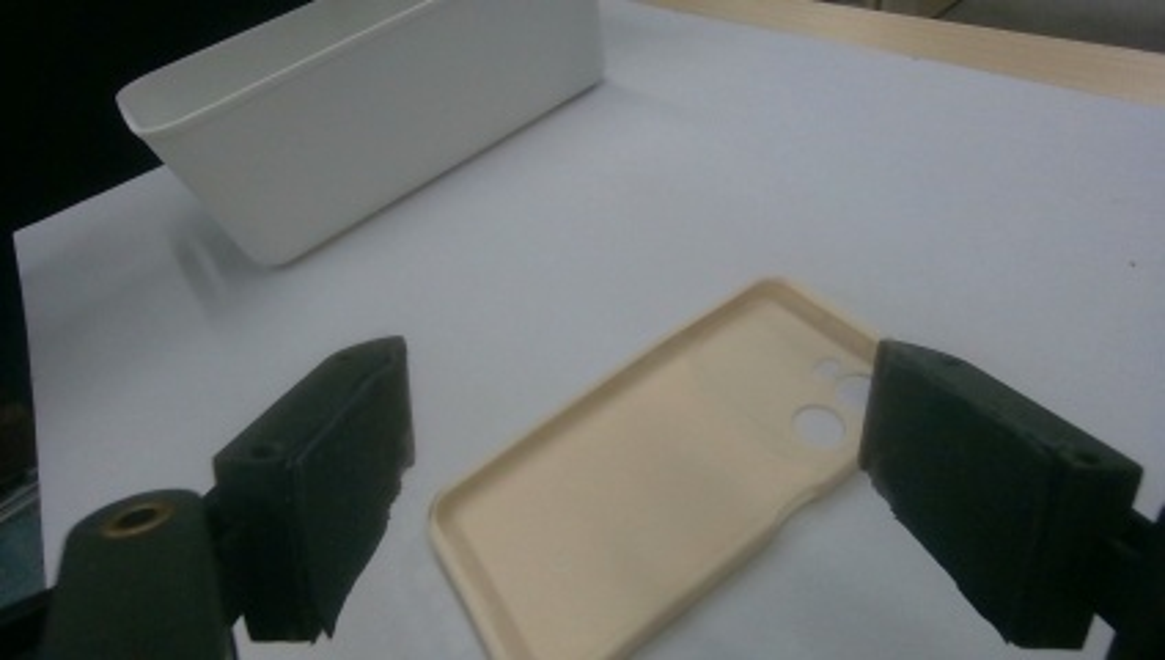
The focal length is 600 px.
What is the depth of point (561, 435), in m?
0.226
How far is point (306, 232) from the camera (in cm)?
33.5
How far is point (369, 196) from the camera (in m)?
0.347
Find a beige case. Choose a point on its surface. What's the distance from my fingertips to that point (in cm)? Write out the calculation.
Where the fingertips would meet: at (628, 364), depth ≈ 11.2 cm
Beige case: at (605, 521), depth ≈ 20.0 cm
Forward = object depth − fingertip depth = 20.0 − 11.2 = 8.8 cm
Right of the fingertips ≈ -0.1 cm
Down from the fingertips ≈ 5.7 cm
Distance = √(forward² + right² + down²) = √(8.8² + (-0.1)² + 5.7²) = 10.5 cm
